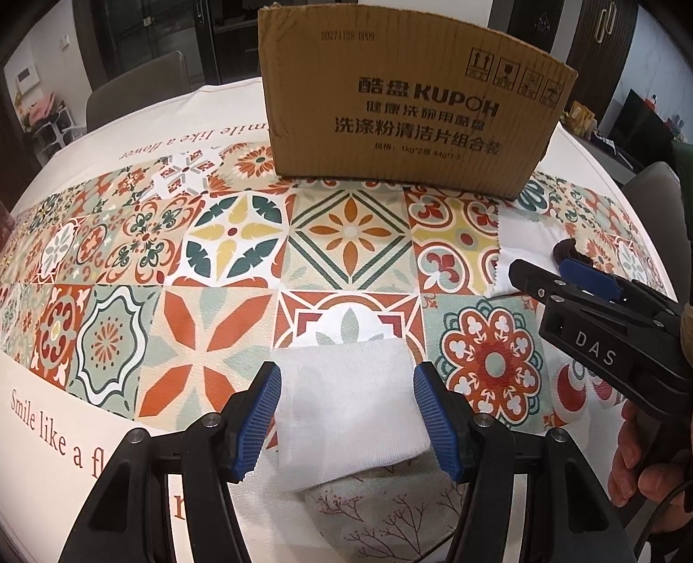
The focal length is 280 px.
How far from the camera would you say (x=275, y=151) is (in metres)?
0.199

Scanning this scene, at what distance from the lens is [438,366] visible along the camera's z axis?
14.6 centimetres

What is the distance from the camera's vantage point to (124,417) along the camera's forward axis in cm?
11.8

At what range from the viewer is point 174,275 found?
0.174 m

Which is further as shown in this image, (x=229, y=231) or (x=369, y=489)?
(x=229, y=231)

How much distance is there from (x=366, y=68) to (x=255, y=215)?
137 millimetres

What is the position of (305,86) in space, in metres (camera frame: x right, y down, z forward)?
(-0.028, -0.132, 0.151)

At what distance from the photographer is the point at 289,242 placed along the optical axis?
7.49 inches

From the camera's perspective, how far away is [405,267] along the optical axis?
0.182m

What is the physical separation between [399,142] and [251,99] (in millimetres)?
316

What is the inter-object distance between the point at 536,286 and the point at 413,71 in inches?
6.01

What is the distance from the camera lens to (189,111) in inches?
13.82

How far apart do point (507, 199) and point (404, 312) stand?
0.568ft

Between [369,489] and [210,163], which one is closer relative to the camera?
[369,489]

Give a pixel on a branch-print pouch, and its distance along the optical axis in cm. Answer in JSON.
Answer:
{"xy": [395, 517], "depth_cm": 8.9}

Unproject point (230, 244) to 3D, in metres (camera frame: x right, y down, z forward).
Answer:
(-0.085, -0.028, 0.189)

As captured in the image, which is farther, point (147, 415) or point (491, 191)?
point (491, 191)

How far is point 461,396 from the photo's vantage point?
0.088 metres
